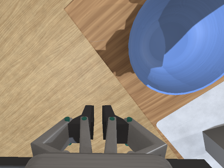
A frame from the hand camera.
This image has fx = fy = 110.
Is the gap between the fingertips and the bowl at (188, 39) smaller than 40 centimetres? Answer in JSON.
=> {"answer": true}
